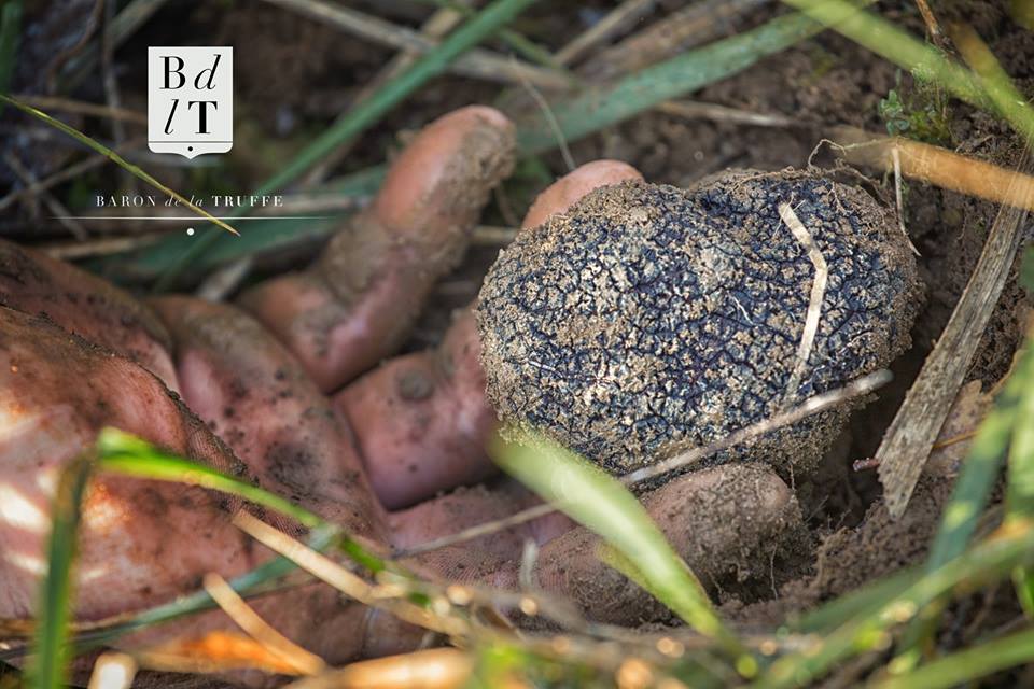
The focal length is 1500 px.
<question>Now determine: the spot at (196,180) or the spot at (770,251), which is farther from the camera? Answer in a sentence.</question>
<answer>For the spot at (196,180) versus the spot at (770,251), the deeper object is the spot at (196,180).</answer>
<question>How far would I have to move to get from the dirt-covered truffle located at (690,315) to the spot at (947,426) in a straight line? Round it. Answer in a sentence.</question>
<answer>The distance separating the dirt-covered truffle located at (690,315) and the spot at (947,426) is roughly 4 centimetres.</answer>
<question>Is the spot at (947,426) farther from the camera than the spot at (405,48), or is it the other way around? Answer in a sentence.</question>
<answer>Of the spot at (947,426) and the spot at (405,48), the more distant from the viewpoint is the spot at (405,48).</answer>
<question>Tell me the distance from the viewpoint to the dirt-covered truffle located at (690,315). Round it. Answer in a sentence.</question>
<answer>The photo places the dirt-covered truffle located at (690,315) at a depth of 21 centimetres.</answer>
